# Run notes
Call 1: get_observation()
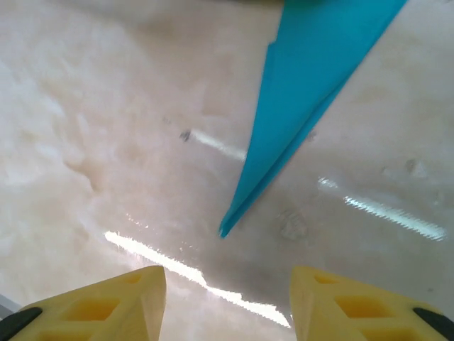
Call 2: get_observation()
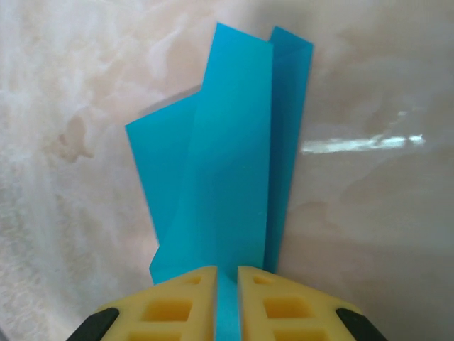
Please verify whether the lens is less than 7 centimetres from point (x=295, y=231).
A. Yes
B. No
B

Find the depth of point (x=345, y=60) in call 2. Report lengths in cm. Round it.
7 centimetres

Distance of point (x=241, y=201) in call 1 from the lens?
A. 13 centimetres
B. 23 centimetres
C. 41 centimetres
A

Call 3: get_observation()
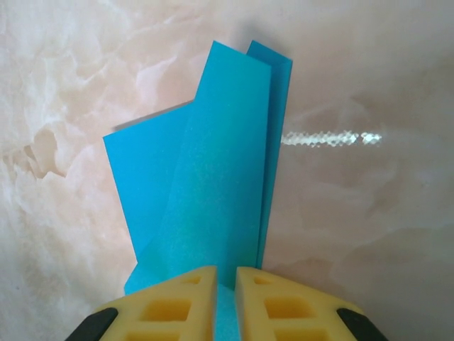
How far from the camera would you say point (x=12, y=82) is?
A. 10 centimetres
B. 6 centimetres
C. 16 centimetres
C

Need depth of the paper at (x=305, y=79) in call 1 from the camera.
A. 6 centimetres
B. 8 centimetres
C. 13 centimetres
C

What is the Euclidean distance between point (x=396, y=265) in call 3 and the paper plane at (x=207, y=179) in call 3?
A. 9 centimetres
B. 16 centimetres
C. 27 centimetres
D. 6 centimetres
D

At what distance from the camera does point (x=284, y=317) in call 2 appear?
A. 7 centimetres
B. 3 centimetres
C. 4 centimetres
A

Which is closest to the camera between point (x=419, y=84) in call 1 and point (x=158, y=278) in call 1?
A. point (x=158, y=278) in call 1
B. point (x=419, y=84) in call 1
A

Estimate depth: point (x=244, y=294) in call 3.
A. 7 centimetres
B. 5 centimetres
A

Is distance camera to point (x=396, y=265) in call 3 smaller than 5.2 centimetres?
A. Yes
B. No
B

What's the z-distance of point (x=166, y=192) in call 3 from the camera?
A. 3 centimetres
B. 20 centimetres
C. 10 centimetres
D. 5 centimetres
C

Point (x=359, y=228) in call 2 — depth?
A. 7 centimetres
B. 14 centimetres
A

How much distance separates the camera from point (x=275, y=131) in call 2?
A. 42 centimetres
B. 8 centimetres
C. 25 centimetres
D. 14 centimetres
B

